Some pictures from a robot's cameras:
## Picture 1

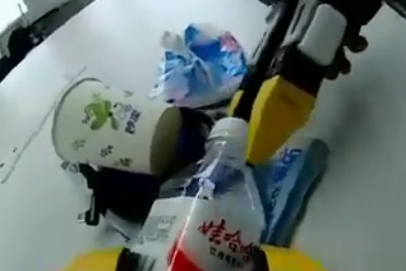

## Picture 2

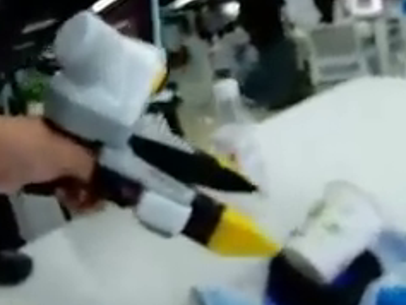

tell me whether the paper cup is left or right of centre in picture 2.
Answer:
right
